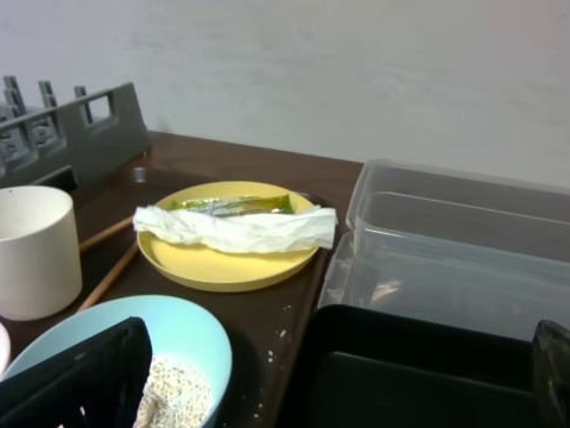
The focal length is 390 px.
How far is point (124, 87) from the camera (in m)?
0.513
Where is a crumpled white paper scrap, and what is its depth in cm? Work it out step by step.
Position in the image: (238, 228)
Opposite edges: (135, 229), (334, 231)
Apparent size = √((334 - 135)² + (231 - 229)²) = 199 px
Actual size ≈ 18.9 cm
Depth = focal length × actual size / apparent size = 390 × 18.9 / 199 = 37.0 cm
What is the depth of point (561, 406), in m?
0.082
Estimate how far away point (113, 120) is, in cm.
50.7
